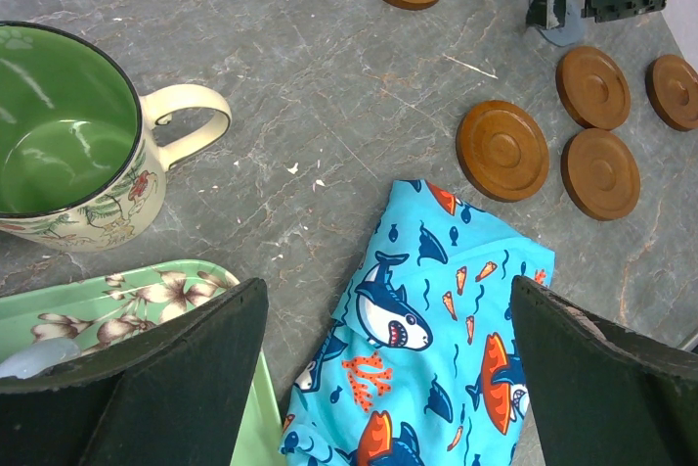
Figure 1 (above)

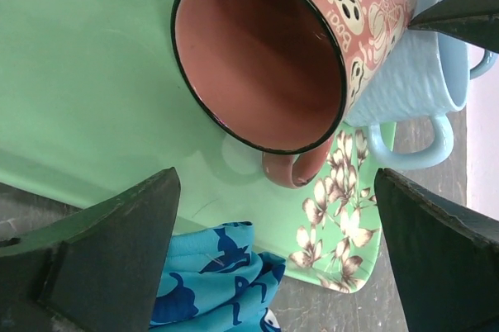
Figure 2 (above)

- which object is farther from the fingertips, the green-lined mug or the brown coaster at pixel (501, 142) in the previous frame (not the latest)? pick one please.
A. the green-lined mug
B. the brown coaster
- B
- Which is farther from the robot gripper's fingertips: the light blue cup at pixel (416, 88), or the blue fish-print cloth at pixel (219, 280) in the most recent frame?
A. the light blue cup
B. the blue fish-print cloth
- A
